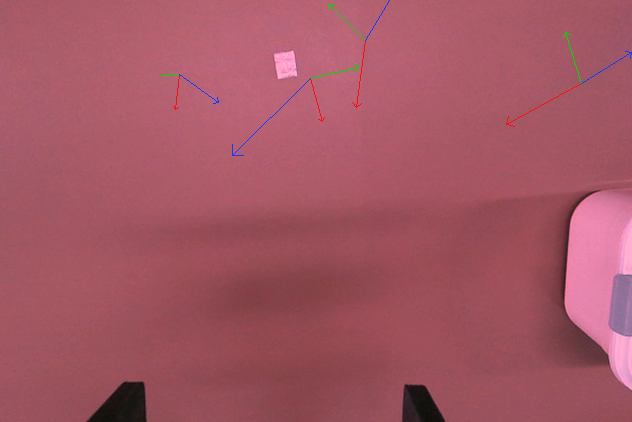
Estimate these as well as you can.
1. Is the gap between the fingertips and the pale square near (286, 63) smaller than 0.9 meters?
Yes
